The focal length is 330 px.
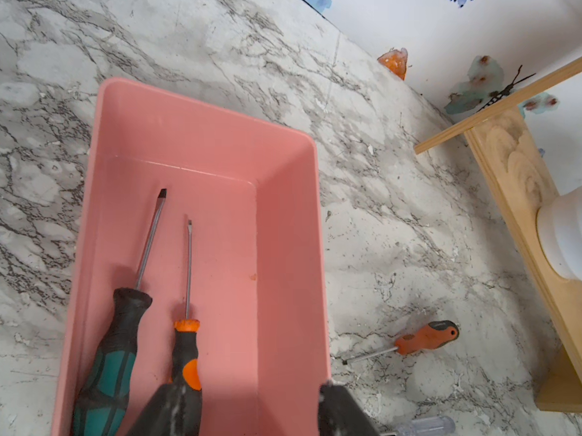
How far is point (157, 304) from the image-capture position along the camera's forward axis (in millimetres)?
244

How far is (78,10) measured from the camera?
25.9 cm

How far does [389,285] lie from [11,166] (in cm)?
37.1

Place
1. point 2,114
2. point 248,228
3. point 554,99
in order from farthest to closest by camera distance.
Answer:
point 554,99 > point 248,228 > point 2,114

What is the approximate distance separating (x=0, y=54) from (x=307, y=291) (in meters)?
0.279

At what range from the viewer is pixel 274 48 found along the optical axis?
1.241 feet

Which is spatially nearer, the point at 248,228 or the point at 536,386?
the point at 248,228

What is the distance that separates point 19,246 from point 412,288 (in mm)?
392

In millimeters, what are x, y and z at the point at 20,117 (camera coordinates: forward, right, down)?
(218, -198, -69)

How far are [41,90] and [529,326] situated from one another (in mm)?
665

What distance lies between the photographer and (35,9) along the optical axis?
23.9cm

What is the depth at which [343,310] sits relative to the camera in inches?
13.78

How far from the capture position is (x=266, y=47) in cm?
37.3

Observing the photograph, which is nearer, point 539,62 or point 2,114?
point 2,114

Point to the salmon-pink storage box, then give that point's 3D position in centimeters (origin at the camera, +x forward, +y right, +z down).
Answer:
(290, 268), at (26.2, -0.3, 3.7)

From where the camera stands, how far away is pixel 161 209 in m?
0.255

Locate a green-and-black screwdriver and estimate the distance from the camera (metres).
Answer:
(106, 380), 0.192 metres

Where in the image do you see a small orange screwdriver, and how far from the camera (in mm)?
(424, 336), 383 mm

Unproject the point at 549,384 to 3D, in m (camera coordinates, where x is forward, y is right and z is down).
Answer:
(0.515, 0.353, 0.217)

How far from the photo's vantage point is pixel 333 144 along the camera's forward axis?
39.7 cm
